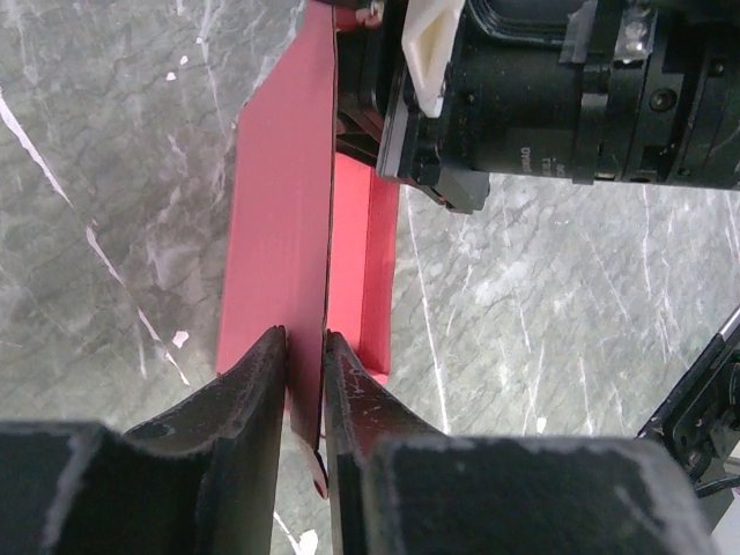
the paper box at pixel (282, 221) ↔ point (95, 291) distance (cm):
10
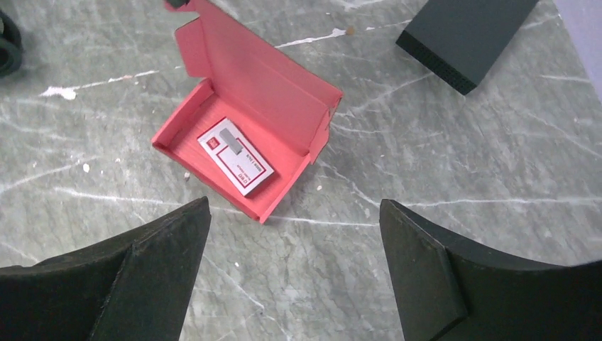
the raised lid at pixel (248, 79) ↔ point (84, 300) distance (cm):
21
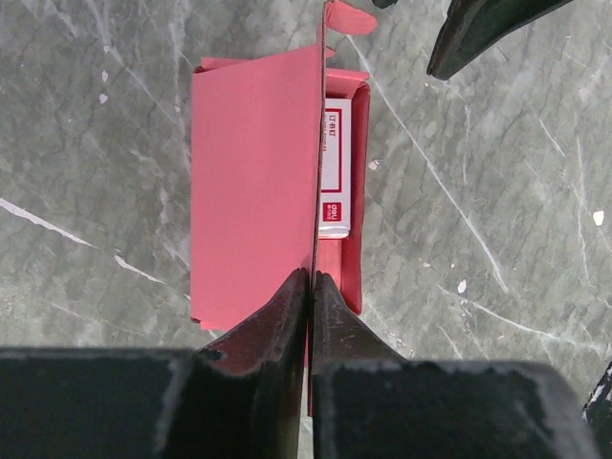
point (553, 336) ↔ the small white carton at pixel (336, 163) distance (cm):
20
